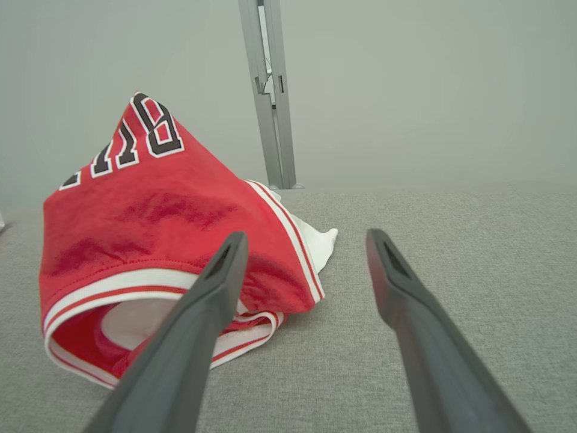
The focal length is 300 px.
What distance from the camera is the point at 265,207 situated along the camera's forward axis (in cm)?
23.5

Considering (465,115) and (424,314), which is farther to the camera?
(465,115)

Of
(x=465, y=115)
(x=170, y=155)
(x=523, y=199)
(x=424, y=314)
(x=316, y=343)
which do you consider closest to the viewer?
(x=424, y=314)

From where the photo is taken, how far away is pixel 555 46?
55.8 cm

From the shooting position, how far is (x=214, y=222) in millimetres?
203

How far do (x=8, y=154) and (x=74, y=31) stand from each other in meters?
0.44

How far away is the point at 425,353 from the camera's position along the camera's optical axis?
6.5 centimetres

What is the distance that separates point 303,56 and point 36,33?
62.1 cm

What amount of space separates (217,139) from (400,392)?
2.236ft

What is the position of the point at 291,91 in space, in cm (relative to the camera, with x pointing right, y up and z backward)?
(0.7, 28.0, -66.5)

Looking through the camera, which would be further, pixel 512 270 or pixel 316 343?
pixel 512 270

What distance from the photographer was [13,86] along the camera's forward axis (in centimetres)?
73.9

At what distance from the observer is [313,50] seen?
0.62 m

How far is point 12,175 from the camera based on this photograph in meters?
0.88

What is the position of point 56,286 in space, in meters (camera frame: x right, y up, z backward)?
(-0.140, -0.043, -0.180)

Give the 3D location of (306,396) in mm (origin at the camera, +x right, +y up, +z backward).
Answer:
(12, -117, -192)

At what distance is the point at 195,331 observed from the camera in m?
0.07

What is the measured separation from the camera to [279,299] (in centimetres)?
21.6

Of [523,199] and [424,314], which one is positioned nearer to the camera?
[424,314]

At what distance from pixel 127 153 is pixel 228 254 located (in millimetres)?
140

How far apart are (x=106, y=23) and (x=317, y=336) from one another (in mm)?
782

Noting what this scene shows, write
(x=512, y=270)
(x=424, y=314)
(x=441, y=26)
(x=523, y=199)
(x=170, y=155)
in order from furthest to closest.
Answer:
(x=441, y=26) → (x=523, y=199) → (x=512, y=270) → (x=170, y=155) → (x=424, y=314)

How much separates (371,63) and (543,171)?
49.2 cm
